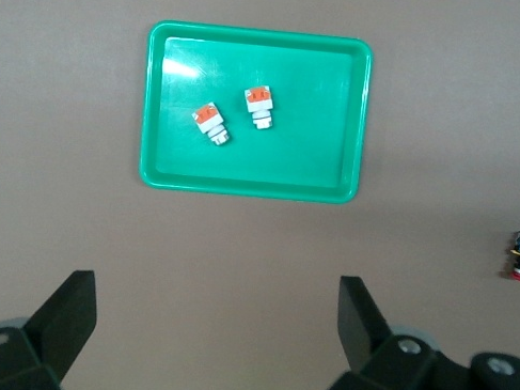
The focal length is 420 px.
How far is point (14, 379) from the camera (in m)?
0.08
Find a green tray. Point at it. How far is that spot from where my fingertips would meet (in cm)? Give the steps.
Where the fingertips would meet: pixel (217, 300), depth ≈ 16.4 cm
Green tray: pixel (305, 159), depth ≈ 66.3 cm
Ahead = object depth - fingertip depth = 66.3 - 16.4 = 49.9 cm
Right of the fingertips ≈ 11.0 cm
Down from the fingertips ≈ -3.6 cm
Straight-line distance = sqrt(ahead^2 + right^2 + down^2) = sqrt(49.9^2 + 11.0^2 + (-3.6)^2) = 51.2 cm
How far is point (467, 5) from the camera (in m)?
0.65
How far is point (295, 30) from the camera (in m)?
0.64
